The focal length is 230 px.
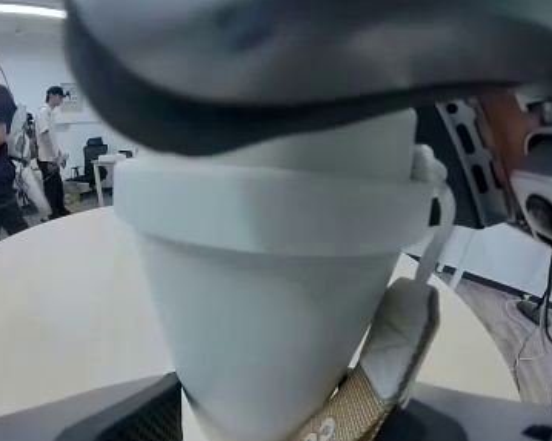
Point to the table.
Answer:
(31, 320)

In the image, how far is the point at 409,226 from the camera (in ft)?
0.172

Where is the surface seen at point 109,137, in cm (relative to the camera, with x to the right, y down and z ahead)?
(-322.6, -177.2, 395.7)

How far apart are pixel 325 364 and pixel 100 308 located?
0.292m

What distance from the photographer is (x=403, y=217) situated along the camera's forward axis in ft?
0.163

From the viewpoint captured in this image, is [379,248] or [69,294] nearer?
[379,248]

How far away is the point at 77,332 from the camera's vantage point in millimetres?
184

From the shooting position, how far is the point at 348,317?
6.2 centimetres

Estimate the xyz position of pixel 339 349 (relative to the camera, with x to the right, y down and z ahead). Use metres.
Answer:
(0.022, 0.042, 0.068)

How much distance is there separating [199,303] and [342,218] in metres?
0.042

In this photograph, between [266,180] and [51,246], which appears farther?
[51,246]

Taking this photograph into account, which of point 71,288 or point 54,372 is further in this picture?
point 71,288

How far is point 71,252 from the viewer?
0.354 m

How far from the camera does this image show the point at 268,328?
57 millimetres

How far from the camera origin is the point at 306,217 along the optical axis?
0.144 ft

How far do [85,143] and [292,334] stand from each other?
5373 mm

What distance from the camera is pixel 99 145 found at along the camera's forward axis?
362.0cm

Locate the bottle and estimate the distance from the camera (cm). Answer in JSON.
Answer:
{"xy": [262, 320], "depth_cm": 5.6}
